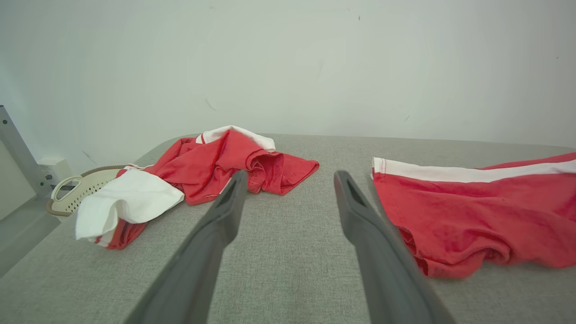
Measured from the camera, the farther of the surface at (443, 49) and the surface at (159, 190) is the surface at (443, 49).
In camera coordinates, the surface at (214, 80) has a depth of 57 centimeters.
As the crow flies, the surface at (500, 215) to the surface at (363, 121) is 43 centimeters.
